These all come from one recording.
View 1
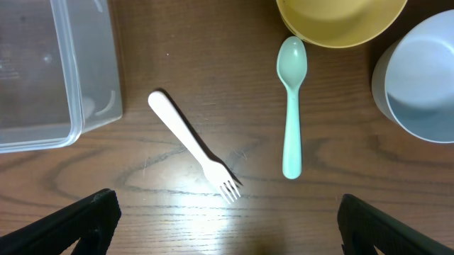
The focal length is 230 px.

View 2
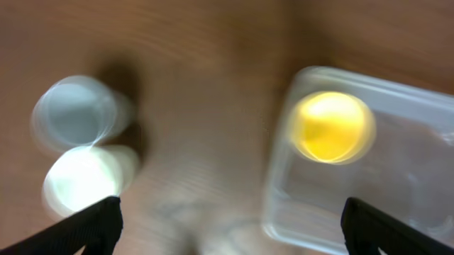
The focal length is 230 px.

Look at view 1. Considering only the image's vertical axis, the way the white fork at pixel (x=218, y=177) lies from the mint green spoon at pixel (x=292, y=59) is down.
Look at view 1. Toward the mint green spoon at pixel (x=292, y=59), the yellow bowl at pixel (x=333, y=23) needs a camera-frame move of 0.044 m to the left, 0.038 m down and 0.002 m forward.
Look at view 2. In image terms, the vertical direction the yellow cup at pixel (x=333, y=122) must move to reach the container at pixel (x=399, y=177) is down.
